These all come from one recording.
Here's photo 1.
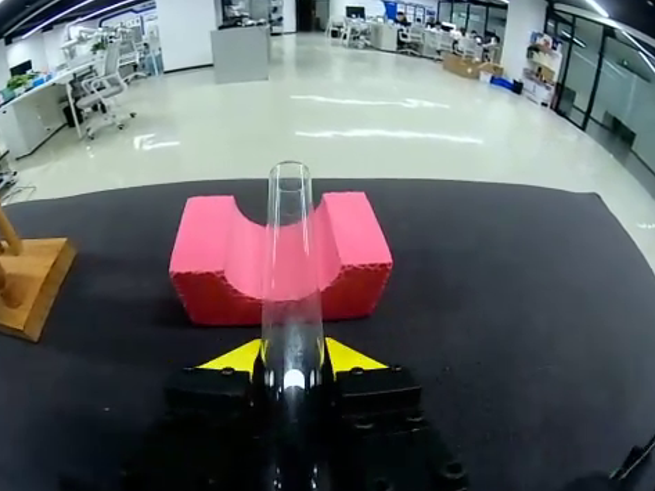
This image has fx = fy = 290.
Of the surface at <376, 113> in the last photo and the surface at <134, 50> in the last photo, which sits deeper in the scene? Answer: The surface at <134, 50> in the last photo.
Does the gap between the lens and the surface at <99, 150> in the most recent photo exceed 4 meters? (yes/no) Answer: No.
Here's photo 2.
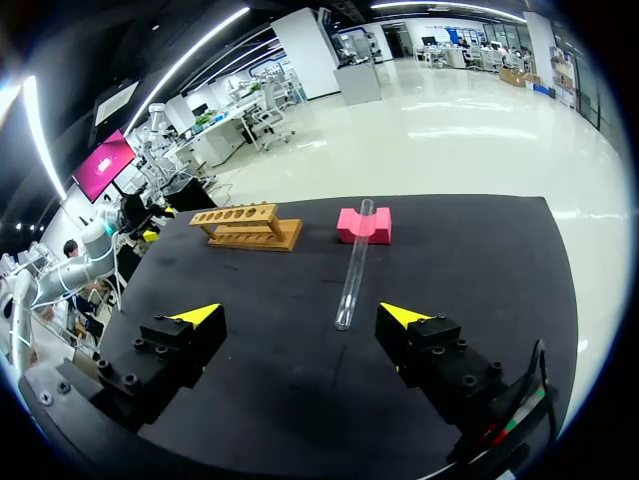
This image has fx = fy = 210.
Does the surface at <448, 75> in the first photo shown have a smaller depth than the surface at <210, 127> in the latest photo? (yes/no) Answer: No.
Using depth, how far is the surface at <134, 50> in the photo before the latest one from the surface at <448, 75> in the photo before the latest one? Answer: 5.37 meters.
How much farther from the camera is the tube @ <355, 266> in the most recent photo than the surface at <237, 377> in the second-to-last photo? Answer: 0.22 meters.
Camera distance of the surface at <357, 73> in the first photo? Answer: 3.56 meters.
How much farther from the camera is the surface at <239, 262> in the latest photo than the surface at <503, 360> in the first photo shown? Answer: 0.29 meters.
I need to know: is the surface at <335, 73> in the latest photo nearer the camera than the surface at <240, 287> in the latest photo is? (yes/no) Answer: No.
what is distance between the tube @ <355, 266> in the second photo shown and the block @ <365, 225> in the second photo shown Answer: 0.07 meters.
